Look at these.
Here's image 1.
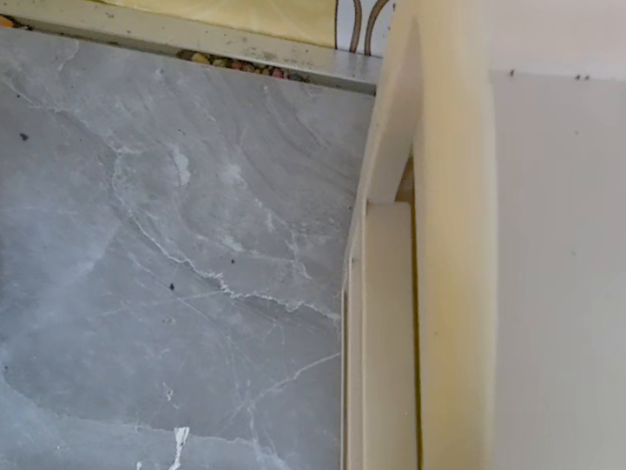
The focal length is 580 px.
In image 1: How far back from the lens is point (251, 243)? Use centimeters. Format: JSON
{"answer_cm": 37.1}
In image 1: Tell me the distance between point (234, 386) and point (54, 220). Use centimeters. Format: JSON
{"answer_cm": 13.9}
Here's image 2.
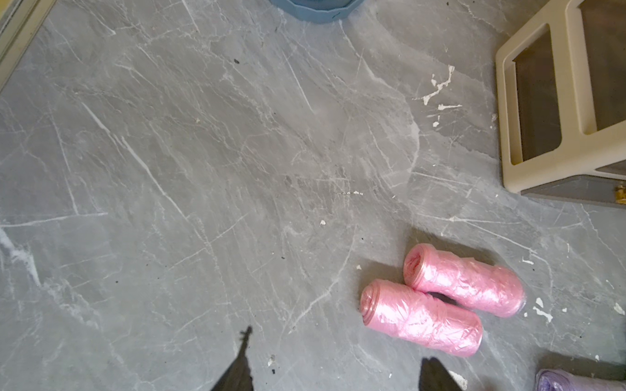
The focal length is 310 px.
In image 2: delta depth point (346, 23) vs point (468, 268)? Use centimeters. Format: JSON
{"answer_cm": 6.8}
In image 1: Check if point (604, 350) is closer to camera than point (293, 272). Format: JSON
{"answer": true}
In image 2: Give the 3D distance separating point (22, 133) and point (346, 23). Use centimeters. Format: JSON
{"answer_cm": 29.9}
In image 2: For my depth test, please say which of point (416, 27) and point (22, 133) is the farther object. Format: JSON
{"answer": "point (416, 27)"}
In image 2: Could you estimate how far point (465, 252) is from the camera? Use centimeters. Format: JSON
{"answer_cm": 29.4}
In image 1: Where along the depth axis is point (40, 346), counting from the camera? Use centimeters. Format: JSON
{"answer_cm": 35.4}
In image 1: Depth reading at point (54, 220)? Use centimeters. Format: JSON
{"answer_cm": 37.3}
